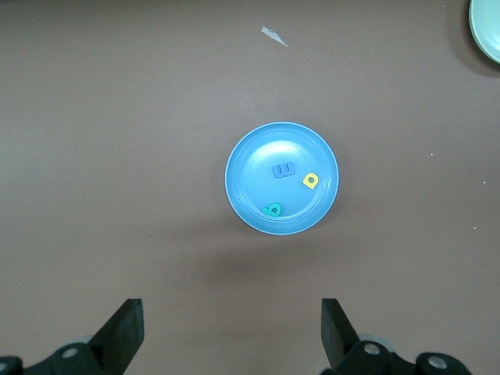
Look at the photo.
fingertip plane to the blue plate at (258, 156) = 0.385 metres
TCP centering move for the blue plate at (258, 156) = 0.020 metres right, 0.090 metres up
